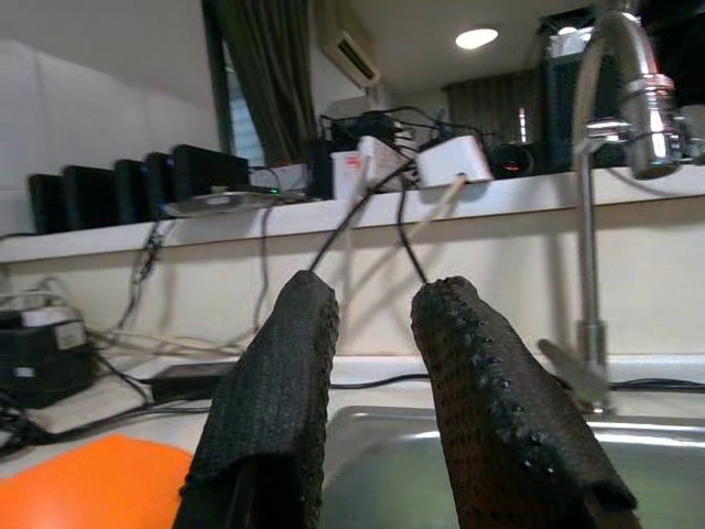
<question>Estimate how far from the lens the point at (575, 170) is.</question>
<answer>It's 412 mm away.</answer>
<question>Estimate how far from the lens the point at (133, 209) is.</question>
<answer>It's 724 mm away.</answer>
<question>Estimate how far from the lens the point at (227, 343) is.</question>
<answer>It's 614 mm away.</answer>
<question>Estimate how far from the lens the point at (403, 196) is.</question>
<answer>It's 494 mm away.</answer>
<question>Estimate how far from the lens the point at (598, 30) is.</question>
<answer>It's 317 mm away.</answer>
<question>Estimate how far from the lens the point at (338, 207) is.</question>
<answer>It's 525 mm away.</answer>
